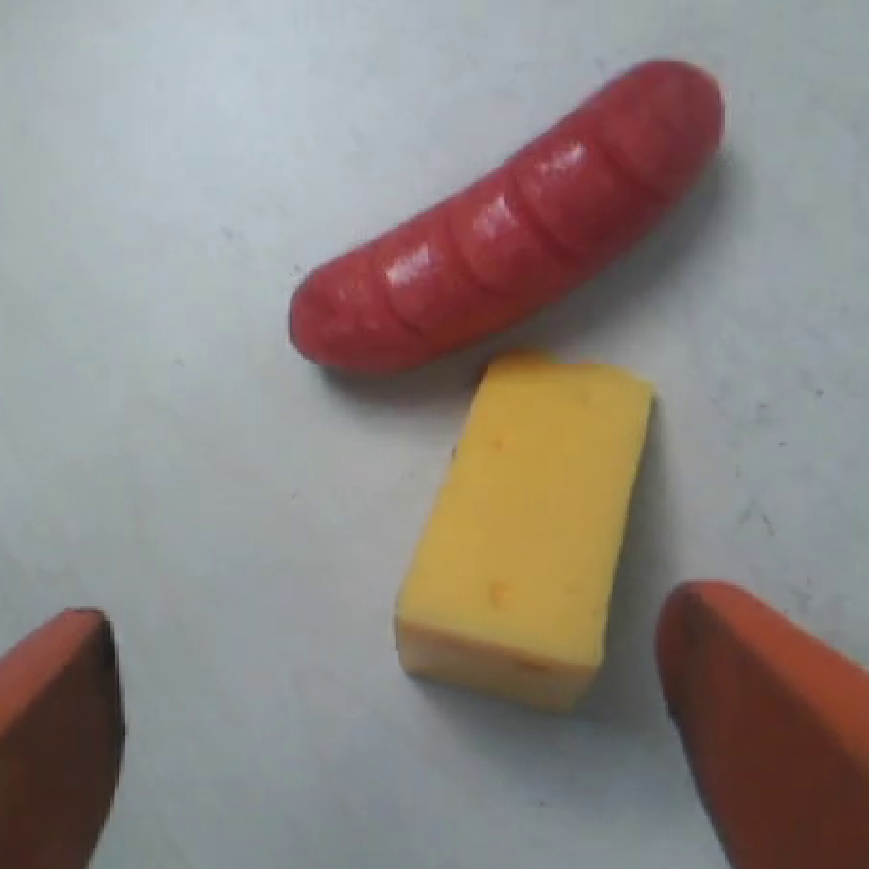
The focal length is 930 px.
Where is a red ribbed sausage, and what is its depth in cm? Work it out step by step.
Pixel: (508, 245)
Endpoints: (315, 360), (721, 102)
Apparent span = √((721 - 315)² + (360 - 102)²) = 481 px
Physical span ≈ 9.5 cm
Depth = focal length × physical span / apparent span = 930 × 9.5 / 481 = 18.4 cm
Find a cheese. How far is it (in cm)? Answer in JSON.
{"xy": [504, 595], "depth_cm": 14.8}
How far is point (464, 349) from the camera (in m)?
0.200
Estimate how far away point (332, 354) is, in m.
0.190
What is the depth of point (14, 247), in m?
0.222
